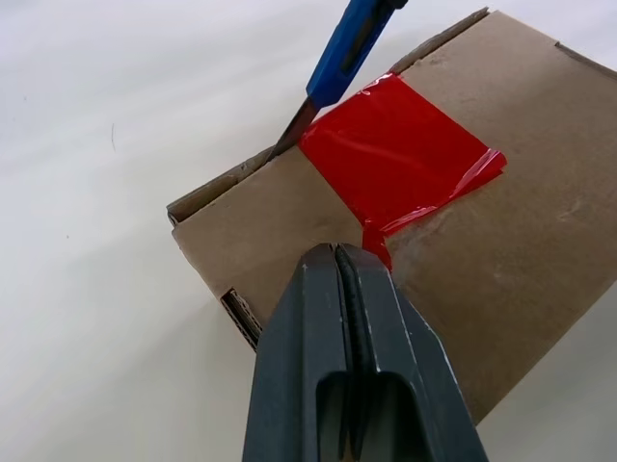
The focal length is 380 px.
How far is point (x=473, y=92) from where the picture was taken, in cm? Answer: 12.8 centimeters
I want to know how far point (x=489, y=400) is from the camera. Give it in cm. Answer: 8.8 centimeters
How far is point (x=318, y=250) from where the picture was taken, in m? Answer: 0.096 meters
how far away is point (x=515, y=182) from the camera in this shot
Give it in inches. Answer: 4.4 inches
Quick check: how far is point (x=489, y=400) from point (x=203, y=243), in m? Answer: 0.083 meters
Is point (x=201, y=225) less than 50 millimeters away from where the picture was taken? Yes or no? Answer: no
